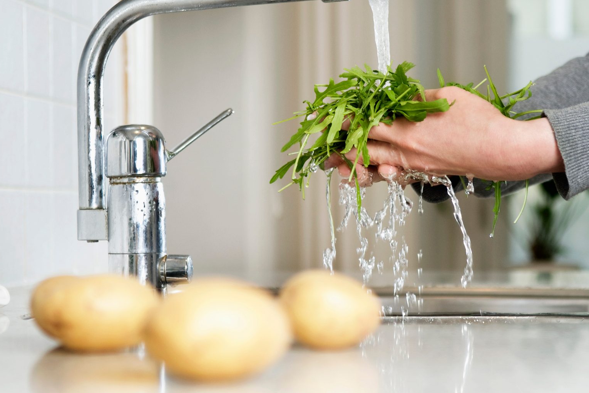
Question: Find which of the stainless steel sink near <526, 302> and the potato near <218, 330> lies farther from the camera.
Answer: the stainless steel sink

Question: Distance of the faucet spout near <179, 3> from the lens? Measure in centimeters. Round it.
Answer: around 106 cm

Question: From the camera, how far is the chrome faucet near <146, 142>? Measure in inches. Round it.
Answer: around 40 in

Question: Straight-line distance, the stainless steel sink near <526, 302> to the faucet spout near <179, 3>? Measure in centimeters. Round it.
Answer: around 49 cm

